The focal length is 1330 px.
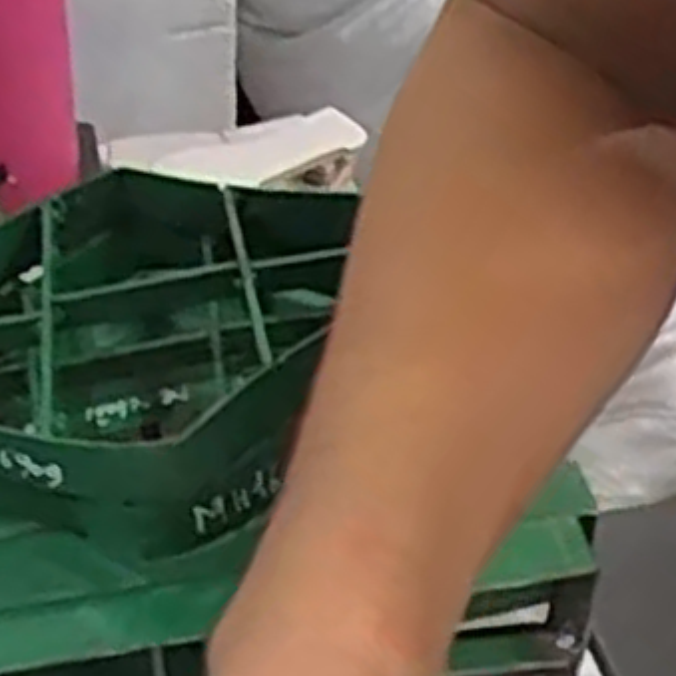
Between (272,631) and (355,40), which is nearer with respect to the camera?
(272,631)

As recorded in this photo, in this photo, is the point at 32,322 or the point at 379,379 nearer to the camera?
the point at 379,379

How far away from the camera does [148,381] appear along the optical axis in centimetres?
61.2

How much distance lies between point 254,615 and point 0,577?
315 millimetres

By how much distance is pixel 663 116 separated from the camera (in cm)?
39.8

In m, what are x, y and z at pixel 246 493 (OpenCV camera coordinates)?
(-0.038, 0.064, 0.543)

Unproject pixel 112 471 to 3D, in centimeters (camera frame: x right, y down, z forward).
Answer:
(-8.9, 5.2, 51.6)

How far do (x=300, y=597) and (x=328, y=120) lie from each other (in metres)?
0.675

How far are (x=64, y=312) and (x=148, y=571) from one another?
12.5 centimetres

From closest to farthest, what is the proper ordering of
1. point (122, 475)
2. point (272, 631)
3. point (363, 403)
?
point (272, 631), point (363, 403), point (122, 475)

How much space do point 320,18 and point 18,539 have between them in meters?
0.910

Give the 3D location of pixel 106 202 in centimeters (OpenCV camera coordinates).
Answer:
(-11.8, -6.9, 67.9)

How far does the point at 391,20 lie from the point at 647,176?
1.100 m

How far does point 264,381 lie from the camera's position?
532 millimetres

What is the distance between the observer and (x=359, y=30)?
4.688 feet

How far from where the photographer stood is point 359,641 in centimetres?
25.6

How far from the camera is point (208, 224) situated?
0.690 metres

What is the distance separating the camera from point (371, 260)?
0.367 metres

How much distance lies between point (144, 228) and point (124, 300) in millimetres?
117

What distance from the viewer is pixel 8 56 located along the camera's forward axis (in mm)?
776

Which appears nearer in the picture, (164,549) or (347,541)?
(347,541)

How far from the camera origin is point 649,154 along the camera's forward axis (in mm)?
391

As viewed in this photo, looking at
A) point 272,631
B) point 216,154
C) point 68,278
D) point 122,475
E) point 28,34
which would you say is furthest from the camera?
point 216,154
